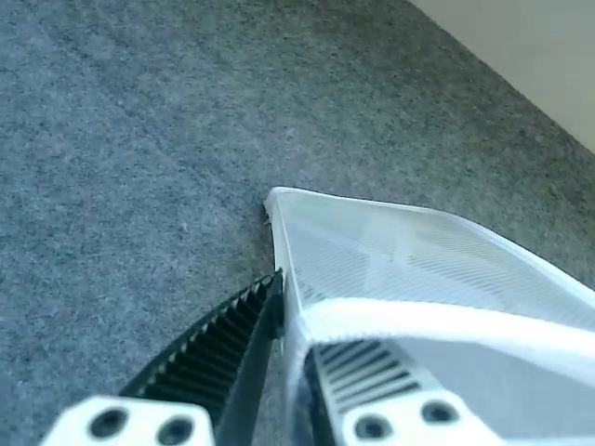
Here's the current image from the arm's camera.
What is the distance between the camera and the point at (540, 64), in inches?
Approximately 15.2 in
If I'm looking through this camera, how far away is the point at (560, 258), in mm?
Approximately 367 mm
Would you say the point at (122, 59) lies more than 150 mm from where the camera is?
Yes
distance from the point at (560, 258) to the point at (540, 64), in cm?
Approximately 17.7 cm
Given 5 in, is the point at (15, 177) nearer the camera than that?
No
